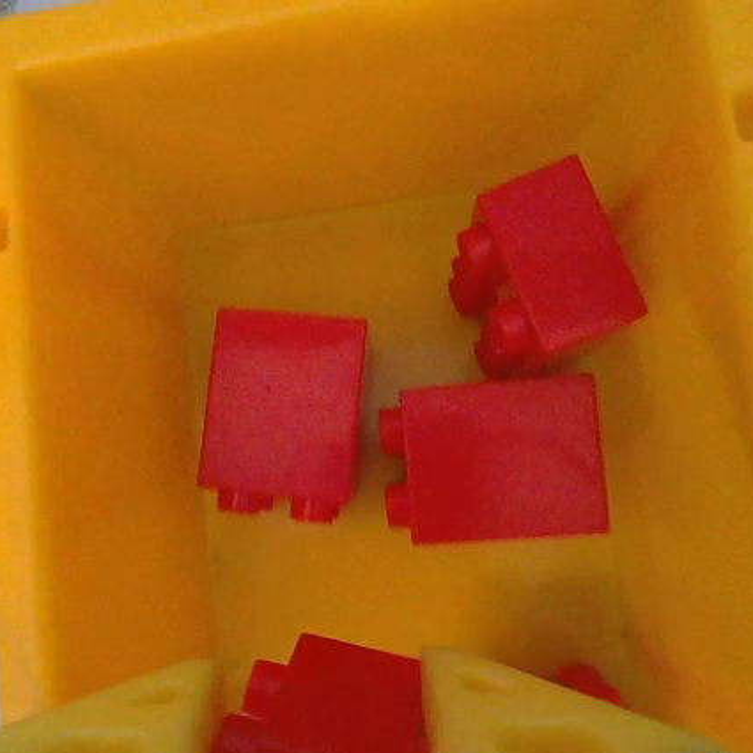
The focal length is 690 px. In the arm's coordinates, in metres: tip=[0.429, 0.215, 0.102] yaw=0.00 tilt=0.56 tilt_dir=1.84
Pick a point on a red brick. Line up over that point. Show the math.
Red brick: at (321, 734)
Going straight down, the gripper lands at: (318, 687)
Error right in the image ≈ 0.002 m
Error up in the image ≈ -0.003 m
Image right, in the arm's axes = (cos(yaw), sin(yaw)) = (cos(0.00), sin(0.00)) = (1.000, 0.000)
Image up, in the arm's axes = (-sin(yaw), cos(yaw)) = (0.000, 1.000)
Move = error right · image right + error up · image up = 0.002 · (1.000, 0.000) + (-0.003) · (0.000, 1.000) = (0.002, -0.003) m
Target = tip + move = (0.429, 0.215) + (0.002, -0.003) = (0.431, 0.212) m
Distance to move = √(0.002² + (-0.003)²) = 0.004 m
Lined up to begin with (within 0.02 m)? 0.004 < 0.02, so yes
